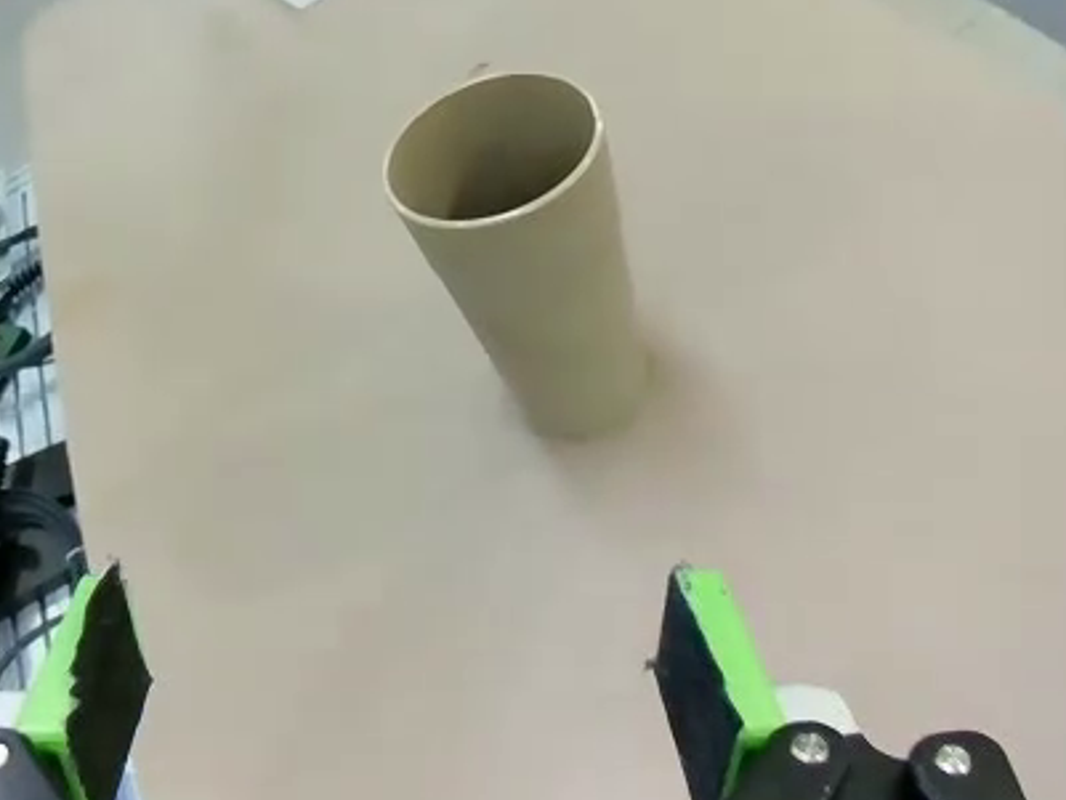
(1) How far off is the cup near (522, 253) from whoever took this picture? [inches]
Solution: 13.5 in
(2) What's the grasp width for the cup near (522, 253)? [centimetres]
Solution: 7.2 cm
